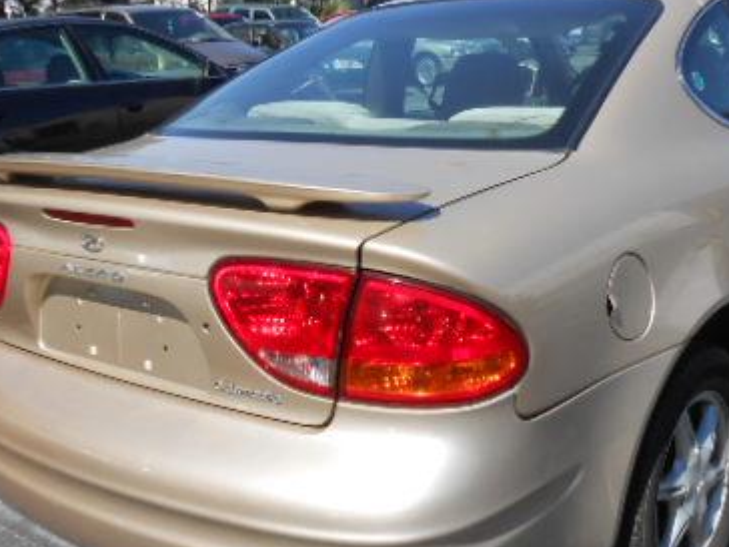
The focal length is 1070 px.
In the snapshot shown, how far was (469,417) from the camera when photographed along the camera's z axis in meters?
1.86

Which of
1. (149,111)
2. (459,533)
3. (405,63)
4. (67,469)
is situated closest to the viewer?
(459,533)

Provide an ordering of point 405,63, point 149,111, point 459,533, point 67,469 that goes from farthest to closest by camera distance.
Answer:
point 149,111
point 405,63
point 67,469
point 459,533

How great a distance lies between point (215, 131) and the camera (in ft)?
9.65

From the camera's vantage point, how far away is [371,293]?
6.16 ft

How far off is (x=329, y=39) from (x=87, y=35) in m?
4.52

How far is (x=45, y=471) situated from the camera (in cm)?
230

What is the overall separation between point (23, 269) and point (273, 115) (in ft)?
2.83

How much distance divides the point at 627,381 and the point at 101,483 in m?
1.07

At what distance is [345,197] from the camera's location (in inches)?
73.5

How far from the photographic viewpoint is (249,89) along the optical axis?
10.7 ft

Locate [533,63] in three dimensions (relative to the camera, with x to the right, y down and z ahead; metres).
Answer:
(0.43, -0.54, 2.73)

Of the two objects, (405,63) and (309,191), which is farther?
(405,63)

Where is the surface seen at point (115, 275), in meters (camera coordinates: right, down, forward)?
(-0.50, 0.00, 2.20)

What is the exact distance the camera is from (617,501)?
84.1 inches

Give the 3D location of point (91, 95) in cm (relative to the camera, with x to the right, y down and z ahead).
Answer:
(-181, -118, 730)

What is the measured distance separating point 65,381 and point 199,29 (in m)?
13.7

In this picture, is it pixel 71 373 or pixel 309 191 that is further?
pixel 71 373

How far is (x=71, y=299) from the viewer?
93.3 inches

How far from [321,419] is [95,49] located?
6.10 metres

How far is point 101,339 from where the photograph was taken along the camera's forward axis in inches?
90.8

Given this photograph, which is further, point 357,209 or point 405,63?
point 405,63

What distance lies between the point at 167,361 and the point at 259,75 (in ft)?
4.77
